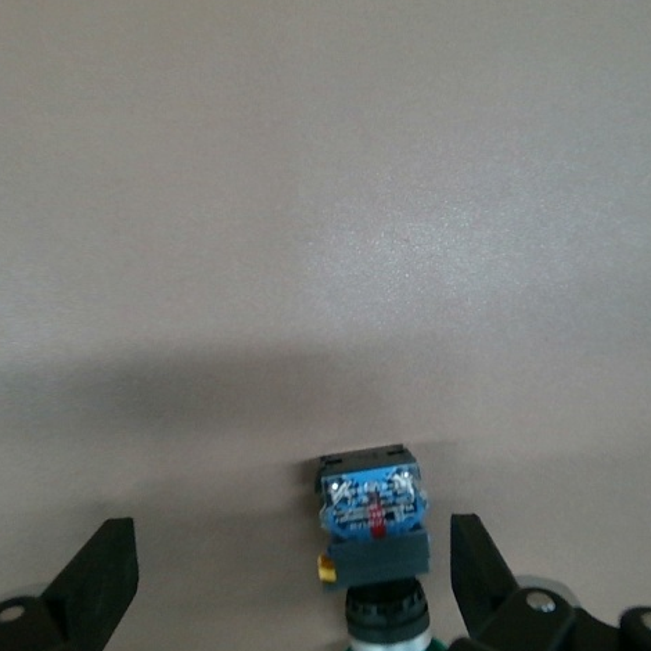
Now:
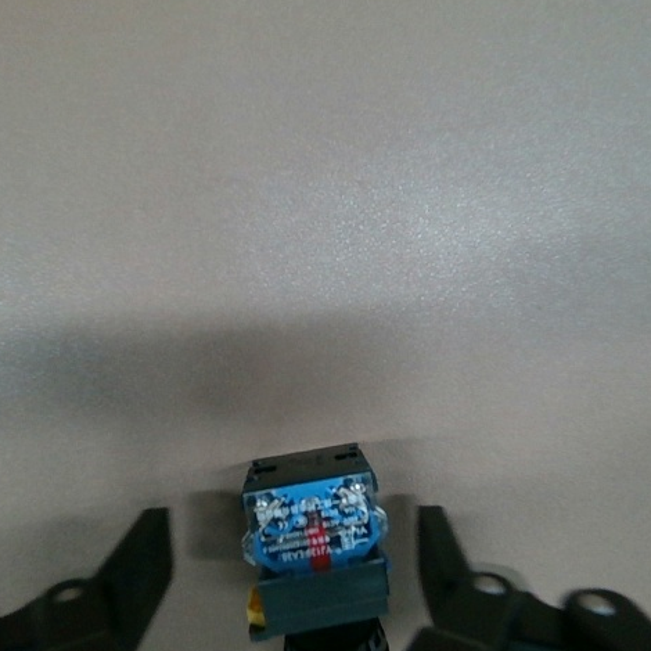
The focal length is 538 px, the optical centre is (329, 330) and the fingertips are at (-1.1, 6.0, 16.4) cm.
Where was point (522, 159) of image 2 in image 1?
[532, 224]
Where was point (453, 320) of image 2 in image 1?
[478, 348]
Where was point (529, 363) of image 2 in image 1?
[538, 383]
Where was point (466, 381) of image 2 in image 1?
[488, 396]
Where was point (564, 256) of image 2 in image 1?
[566, 299]
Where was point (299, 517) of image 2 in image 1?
[363, 496]
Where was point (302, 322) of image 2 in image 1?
[360, 348]
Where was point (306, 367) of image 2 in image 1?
[362, 384]
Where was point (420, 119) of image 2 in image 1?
[453, 193]
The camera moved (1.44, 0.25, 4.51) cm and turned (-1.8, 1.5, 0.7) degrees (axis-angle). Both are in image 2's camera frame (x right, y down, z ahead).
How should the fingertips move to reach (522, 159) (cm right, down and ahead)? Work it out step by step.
Match in image 1: (532, 224)
Lens distortion: small
With the camera's turn undone = (532, 224) rotated by (1.8, -1.5, -0.7) degrees = (516, 205)
Disparity in y = 205 - 159 = 46 px
Pixels from centre = 205 - 330 = -125 px
Depth = (focal length · move down - pixels from centre · move ahead) / disparity = (538 · 0.25 - (-125) · 4.51) / 46 = (134.5 - (-563.75)) / 46 = 698.25 / 46 = 15.2 cm
Right of the camera = (x - centre x) · depth / focal length = (522 - 329) · 15.2 / 538 = 5.5 cm
Down from the camera = (y - centre y) · depth / focal length = (159 - 330) · 15.2 / 538 = -4.8 cm
Offset = (right, down, depth) - fingertips = (5.5, -4.8, 15.2) - (-1.1, 6.0, 16.4) = (6.6, -10.8, -1.2) cm
Would the fingertips close on that exact spot? no
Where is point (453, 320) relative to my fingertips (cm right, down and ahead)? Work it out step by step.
Match in image 1: (478, 348)
Lens distortion: small, but the shift is too small to rely on once the turn is undone
Estimated depth ≈ 15.8 cm
Right of the camera = (x - centre x) · depth / focal length = (453 - 329) · 15.8 / 538 = 3.6 cm
Down from the camera = (y - centre y) · depth / focal length = (320 - 330) · 15.8 / 538 = -0.3 cm
Offset = (right, down, depth) - fingertips = (3.6, -0.3, 15.8) - (-1.1, 6.0, 16.4) = (4.7, -6.3, -0.6) cm
Would the fingertips close on that exact spot? no
